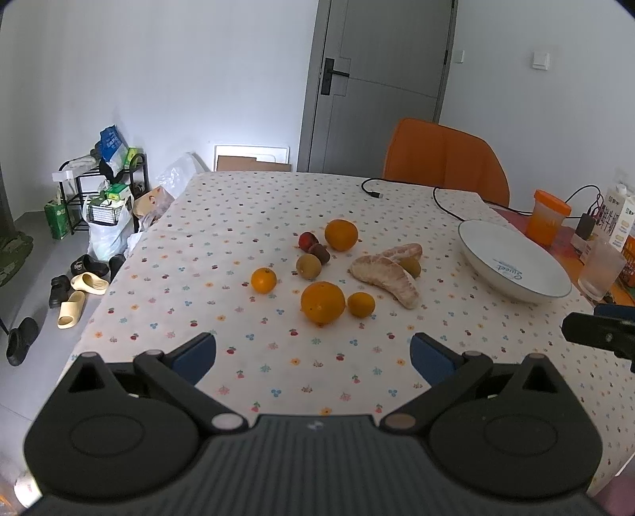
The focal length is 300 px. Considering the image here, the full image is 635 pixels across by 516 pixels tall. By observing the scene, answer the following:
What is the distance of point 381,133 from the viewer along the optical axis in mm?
1697

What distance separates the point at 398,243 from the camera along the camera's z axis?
416 millimetres

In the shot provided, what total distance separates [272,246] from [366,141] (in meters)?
1.594

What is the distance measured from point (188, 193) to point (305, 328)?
35.5 centimetres

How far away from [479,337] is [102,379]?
1.018ft

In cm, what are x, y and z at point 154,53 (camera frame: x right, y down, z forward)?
(-96.1, -125.8, 121.2)

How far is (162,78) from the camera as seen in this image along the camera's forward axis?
132.2 cm

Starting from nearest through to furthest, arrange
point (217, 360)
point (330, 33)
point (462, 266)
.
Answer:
point (217, 360) < point (462, 266) < point (330, 33)

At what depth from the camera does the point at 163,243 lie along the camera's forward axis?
33.8 centimetres

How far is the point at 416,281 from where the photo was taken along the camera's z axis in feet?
1.115

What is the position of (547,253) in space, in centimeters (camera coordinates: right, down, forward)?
(39.5, -2.2, 39.3)

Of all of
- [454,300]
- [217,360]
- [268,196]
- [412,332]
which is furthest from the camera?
[268,196]

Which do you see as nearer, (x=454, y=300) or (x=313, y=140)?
(x=454, y=300)

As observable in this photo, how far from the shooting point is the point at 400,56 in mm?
1414

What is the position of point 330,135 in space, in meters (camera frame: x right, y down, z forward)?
(0.086, -0.791, 1.681)

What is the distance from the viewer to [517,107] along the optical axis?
3.209 ft

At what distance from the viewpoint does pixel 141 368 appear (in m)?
0.077

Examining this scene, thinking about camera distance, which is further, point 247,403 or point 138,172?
point 138,172

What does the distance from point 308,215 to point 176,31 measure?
167.3 cm

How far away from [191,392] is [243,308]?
20.2 cm

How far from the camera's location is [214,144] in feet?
5.338

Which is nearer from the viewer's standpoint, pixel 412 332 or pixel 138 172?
pixel 412 332

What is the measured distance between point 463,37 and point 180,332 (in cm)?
203.5
